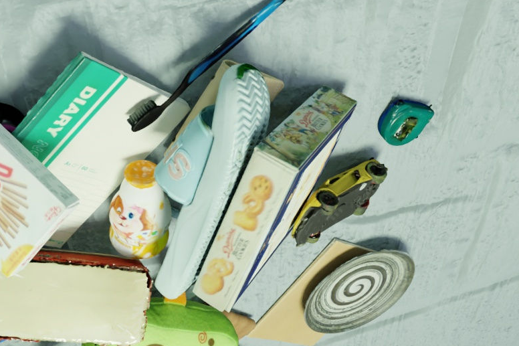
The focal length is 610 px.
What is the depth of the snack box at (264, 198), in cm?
61.1
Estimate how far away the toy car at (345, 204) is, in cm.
69.8
